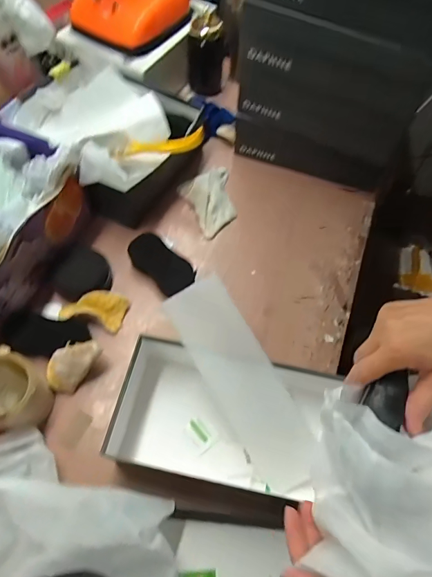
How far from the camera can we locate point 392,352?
337 millimetres

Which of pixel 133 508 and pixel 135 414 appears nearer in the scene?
pixel 133 508

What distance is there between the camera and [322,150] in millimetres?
720

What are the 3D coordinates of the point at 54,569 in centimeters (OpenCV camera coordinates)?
(-17.9, 31.0, 42.4)

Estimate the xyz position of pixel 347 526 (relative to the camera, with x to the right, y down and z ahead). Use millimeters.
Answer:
(101, 183, 295)

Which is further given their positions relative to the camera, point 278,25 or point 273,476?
point 278,25

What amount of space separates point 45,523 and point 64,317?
28.1 centimetres

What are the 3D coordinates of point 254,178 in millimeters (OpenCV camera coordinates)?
(77, -218, 778)

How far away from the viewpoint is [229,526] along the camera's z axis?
482 mm

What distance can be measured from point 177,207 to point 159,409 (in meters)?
0.38

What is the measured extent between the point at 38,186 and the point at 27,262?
0.395 ft

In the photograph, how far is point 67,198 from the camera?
0.61 metres

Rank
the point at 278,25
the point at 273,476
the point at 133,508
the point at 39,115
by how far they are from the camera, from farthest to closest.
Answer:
1. the point at 39,115
2. the point at 278,25
3. the point at 273,476
4. the point at 133,508

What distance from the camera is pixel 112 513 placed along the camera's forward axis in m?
0.42

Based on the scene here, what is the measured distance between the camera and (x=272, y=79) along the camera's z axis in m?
0.64

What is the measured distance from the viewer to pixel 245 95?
28.29 inches

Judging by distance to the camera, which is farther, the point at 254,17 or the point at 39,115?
the point at 39,115

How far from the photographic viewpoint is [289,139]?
0.71 metres

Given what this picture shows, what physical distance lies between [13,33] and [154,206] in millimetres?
374

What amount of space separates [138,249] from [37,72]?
439 millimetres

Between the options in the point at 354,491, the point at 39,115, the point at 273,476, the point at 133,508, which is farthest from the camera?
the point at 39,115

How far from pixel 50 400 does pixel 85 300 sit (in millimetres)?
151

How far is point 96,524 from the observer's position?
0.41 metres
